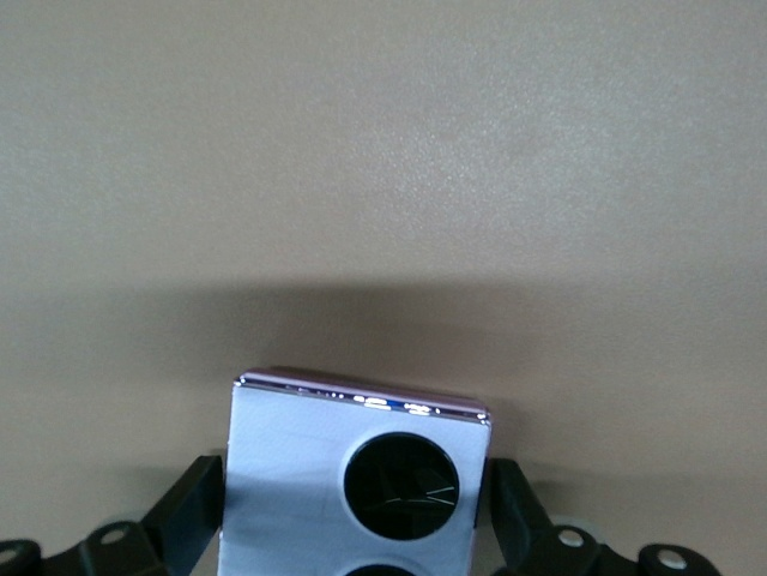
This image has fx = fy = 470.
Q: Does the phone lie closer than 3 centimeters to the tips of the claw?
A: no
